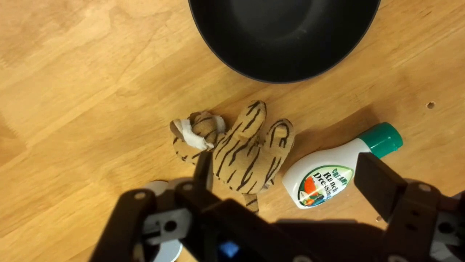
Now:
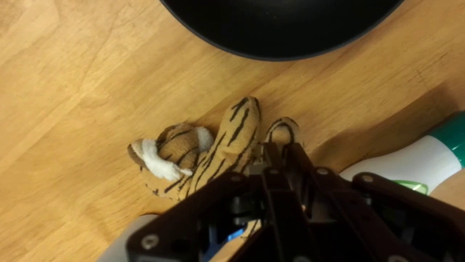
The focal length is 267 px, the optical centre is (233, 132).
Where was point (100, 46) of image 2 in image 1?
[139, 52]
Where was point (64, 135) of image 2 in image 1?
[99, 115]
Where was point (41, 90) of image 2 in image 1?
[87, 79]
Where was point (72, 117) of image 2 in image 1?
[108, 101]
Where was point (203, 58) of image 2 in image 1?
[215, 70]
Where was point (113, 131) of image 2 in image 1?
[139, 115]
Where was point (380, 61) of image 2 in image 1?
[333, 85]
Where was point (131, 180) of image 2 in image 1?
[147, 154]
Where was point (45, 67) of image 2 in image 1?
[93, 62]
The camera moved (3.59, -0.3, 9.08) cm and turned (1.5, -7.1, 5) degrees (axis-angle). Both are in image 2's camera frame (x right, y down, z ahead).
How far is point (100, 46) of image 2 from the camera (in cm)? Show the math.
In image 1: (139, 52)
Lens distortion: small
Corrected for the turn = (139, 52) rotated by (-1.5, 7.1, -5) degrees = (169, 69)
Disparity in x = 169 − 100 = 69 px
Pixels from centre = 169 − 233 = -64 px
Depth = (focal length × move right − pixels from centre × move ahead) ÷ disparity = (267 × 3.59 − (-64) × 9.08) ÷ 69 = (958.53 − (-581.12)) ÷ 69 = 1539.65 ÷ 69 = 22.3 cm
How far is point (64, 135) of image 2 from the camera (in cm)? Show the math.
In image 1: (99, 115)
Lens distortion: small
Corrected for the turn = (99, 115) rotated by (-1.5, 7.1, -5) degrees = (138, 132)
Disparity in x = 138 − 64 = 74 px
Pixels from centre = 138 − 233 = -95 px
Depth = (focal length × move right − pixels from centre × move ahead) ÷ disparity = (267 × 3.59 − (-95) × 9.08) ÷ 74 = (958.53 − (-862.6)) ÷ 74 = 1821.13 ÷ 74 = 24.6 cm
